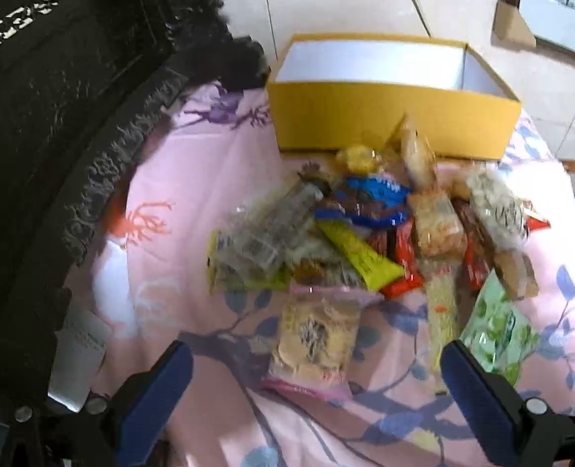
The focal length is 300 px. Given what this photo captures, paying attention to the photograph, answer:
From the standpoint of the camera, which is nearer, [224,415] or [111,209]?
[224,415]

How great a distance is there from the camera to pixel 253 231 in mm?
310

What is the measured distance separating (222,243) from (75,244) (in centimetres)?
19.6

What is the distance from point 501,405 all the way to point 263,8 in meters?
0.697

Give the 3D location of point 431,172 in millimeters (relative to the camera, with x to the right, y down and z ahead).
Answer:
(164, -73, 318)

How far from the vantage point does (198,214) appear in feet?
1.307

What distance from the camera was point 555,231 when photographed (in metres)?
0.292

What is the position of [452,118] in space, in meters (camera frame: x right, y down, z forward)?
(0.202, -0.150, 0.322)

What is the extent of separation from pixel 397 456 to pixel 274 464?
110 millimetres

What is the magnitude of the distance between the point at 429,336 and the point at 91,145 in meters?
0.502

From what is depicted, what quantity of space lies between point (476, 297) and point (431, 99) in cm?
23.2

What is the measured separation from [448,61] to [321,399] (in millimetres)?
574

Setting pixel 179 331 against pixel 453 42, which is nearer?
pixel 179 331

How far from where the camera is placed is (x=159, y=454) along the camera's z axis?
21.2 centimetres

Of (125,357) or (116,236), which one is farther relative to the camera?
(116,236)

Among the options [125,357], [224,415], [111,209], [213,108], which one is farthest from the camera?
[213,108]

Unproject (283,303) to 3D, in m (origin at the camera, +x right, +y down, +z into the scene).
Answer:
(-0.004, 0.072, 0.306)

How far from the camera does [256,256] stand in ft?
0.953

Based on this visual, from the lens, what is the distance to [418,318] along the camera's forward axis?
272 millimetres

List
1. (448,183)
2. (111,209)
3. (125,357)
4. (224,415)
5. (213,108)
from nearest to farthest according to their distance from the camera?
(224,415) < (125,357) < (448,183) < (111,209) < (213,108)

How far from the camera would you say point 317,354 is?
0.799ft

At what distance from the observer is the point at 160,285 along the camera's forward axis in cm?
33.4

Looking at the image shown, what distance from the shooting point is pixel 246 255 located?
29.3cm
